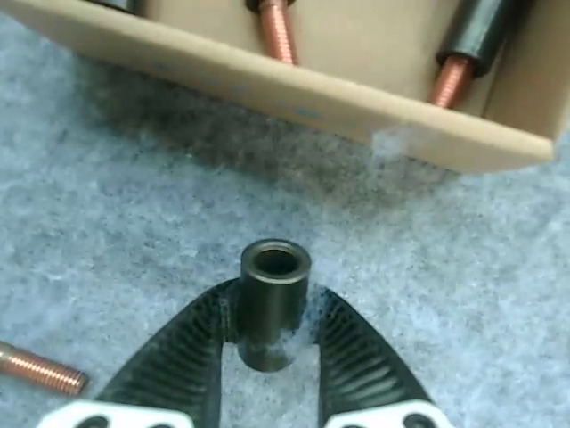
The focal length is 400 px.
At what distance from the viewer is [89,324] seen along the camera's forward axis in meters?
0.15

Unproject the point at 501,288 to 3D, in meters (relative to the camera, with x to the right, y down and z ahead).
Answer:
(0.073, 0.026, 0.143)

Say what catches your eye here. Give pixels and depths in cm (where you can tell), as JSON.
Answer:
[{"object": "loose bolt", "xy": [39, 371], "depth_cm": 14.5}, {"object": "black sleeve", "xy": [273, 272]}, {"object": "cardboard box", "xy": [268, 84], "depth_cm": 10.2}]

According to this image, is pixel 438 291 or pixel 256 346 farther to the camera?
pixel 438 291

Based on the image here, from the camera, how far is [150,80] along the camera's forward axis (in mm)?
145

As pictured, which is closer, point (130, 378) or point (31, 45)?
point (130, 378)

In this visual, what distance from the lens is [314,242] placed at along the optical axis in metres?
0.14

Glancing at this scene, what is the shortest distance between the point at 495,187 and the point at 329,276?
0.07m

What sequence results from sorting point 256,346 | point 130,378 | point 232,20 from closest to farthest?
point 130,378
point 256,346
point 232,20

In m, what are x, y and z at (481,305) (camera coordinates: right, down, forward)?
(0.066, 0.032, 0.144)

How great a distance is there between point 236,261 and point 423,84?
0.09m

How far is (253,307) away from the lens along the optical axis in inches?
4.19

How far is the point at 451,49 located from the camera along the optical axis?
0.13m

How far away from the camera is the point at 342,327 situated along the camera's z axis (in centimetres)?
10.5

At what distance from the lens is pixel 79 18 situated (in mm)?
97

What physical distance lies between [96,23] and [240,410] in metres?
0.13

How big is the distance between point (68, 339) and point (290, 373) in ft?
0.28

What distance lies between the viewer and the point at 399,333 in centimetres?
14.5
